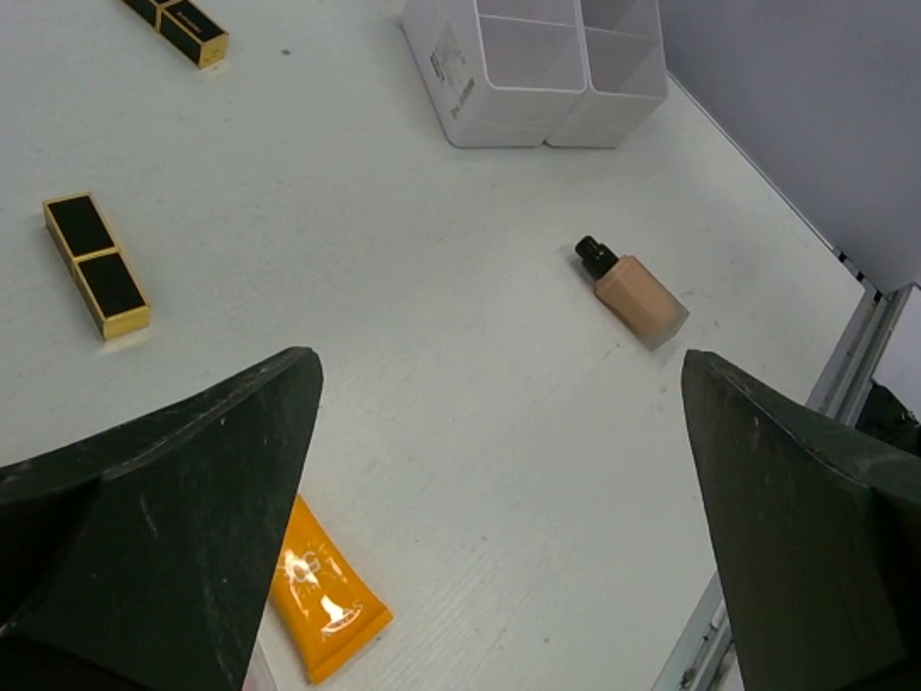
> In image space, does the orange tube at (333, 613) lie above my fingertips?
No
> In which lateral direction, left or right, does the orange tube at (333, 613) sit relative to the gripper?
Left
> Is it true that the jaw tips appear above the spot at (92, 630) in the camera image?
Yes
